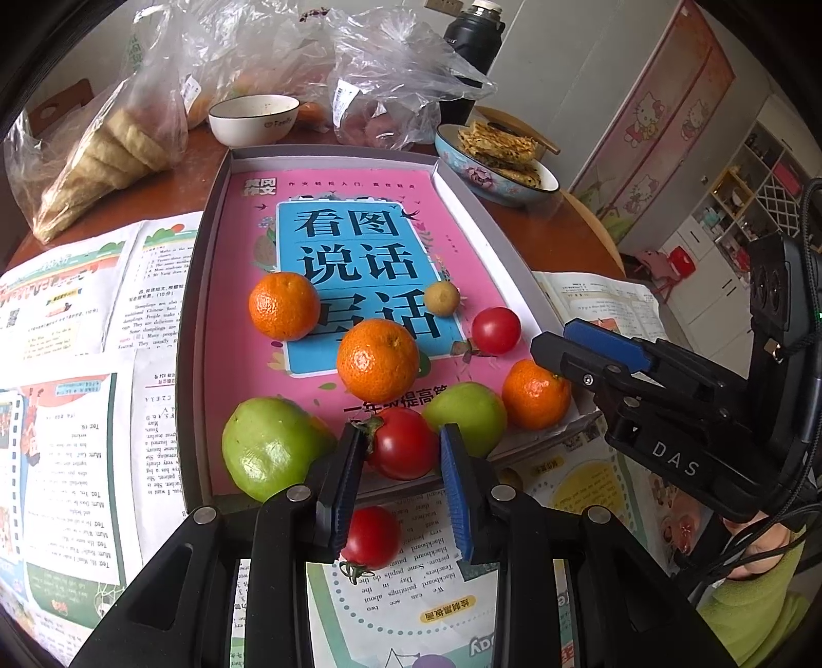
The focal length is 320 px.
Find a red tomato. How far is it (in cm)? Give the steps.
Location: (494, 328)
Edges: (471, 331), (521, 331)
Size in pixels = 521 - 471 = 50 px
Real size ~ 3.2 cm
Distance from the camera = focal length * real size / size in pixels = 320 * 3.2 / 50 = 20.5 cm
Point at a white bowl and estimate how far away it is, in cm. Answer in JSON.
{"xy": [252, 119], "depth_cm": 24.0}
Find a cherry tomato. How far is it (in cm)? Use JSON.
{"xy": [372, 546], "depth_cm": 11.4}
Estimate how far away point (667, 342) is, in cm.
15.3
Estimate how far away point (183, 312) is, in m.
0.130
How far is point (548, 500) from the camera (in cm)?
17.1
